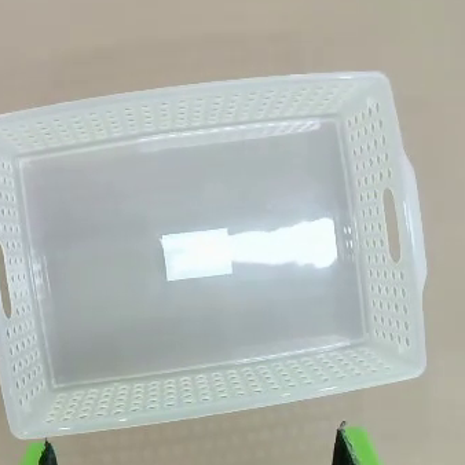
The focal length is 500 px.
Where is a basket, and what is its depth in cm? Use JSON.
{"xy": [180, 96], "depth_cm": 30.7}
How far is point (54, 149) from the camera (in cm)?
36.7
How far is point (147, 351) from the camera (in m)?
0.387
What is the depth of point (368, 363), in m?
0.351
